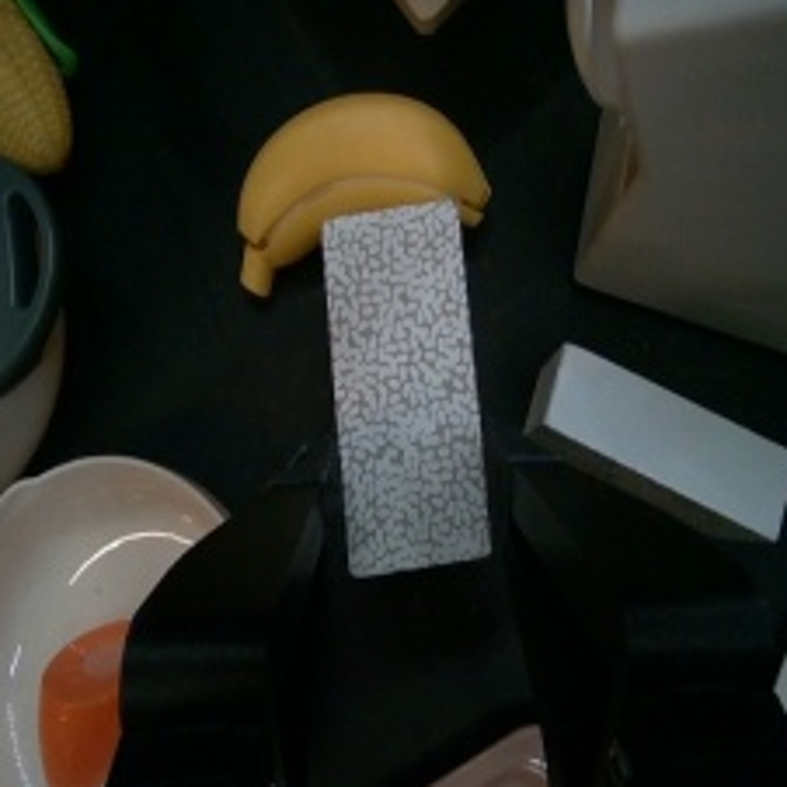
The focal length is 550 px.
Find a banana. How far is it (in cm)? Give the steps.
Location: (349, 182)
Edge pixels: (238, 217), (466, 141)
Span in the image = sqrt((466 - 238)**2 + (217 - 141)**2) = 240 px
True span ~ 8.4 cm
Distance = focal length * true span / span in the image = 550 * 8.4 / 240 = 19.2 cm
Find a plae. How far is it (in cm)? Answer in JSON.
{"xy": [92, 520], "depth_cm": 19.4}
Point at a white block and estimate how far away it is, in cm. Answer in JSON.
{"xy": [663, 440], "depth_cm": 16.4}
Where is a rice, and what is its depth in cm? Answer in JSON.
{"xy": [409, 381], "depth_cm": 12.9}
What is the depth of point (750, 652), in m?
0.071
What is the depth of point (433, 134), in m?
0.190
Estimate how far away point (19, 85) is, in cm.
19.4
